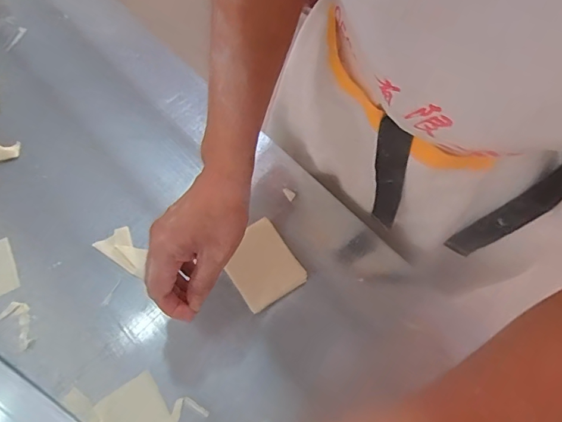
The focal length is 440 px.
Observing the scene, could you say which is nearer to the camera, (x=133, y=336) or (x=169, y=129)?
(x=133, y=336)

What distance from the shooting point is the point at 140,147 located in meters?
0.664

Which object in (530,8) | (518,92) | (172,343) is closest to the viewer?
(530,8)

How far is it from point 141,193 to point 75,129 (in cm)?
18.0

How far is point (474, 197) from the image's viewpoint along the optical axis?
461 mm

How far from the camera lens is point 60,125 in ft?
2.254

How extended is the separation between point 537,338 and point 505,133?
0.131 metres

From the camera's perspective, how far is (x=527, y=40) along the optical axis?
204 mm

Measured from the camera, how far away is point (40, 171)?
2.112ft

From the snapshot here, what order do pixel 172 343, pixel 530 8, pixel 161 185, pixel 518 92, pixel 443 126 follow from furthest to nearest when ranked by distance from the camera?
pixel 161 185, pixel 172 343, pixel 443 126, pixel 518 92, pixel 530 8

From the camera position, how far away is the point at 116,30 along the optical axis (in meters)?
0.788

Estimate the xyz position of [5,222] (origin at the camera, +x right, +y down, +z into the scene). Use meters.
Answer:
(-0.386, 0.015, 0.600)

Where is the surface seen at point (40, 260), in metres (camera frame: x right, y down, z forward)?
(-0.322, 0.066, 0.578)

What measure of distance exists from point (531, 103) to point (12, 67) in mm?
771

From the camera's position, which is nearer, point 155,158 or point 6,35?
point 155,158

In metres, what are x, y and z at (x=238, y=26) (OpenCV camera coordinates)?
(-0.037, -0.158, 0.374)

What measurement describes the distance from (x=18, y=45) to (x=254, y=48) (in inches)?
22.50

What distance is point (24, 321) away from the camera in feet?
1.795

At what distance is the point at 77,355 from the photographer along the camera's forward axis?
531 mm

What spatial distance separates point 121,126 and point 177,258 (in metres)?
0.379

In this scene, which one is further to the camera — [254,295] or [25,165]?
[25,165]

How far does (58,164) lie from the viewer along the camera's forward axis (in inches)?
25.54

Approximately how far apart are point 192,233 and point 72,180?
34.8 cm
